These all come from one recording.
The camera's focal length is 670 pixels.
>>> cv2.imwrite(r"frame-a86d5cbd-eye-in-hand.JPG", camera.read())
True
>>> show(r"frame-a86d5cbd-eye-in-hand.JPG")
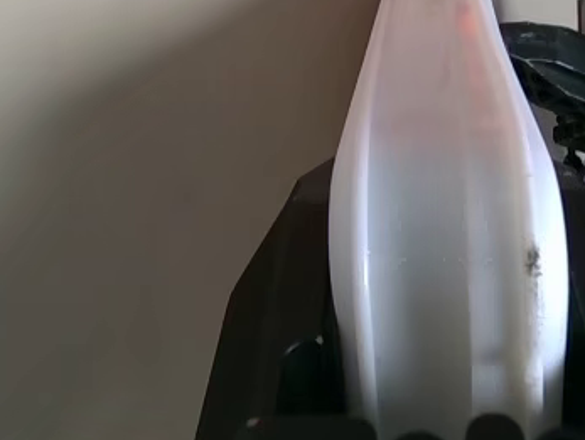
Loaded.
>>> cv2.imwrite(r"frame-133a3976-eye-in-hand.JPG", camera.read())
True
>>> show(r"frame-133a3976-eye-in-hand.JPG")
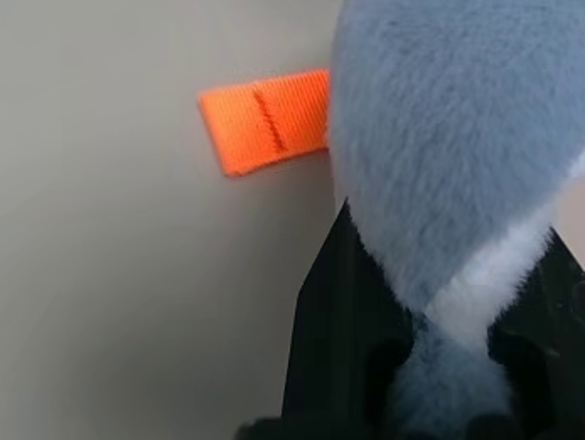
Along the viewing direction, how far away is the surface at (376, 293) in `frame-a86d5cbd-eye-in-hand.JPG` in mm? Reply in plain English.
Around 81 millimeters.
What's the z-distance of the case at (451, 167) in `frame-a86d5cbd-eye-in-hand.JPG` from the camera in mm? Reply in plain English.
Roughly 81 millimeters from the viewpoint.
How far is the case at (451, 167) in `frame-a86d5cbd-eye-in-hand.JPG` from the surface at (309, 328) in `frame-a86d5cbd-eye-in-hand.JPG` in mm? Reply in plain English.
About 26 millimeters, straight-line.
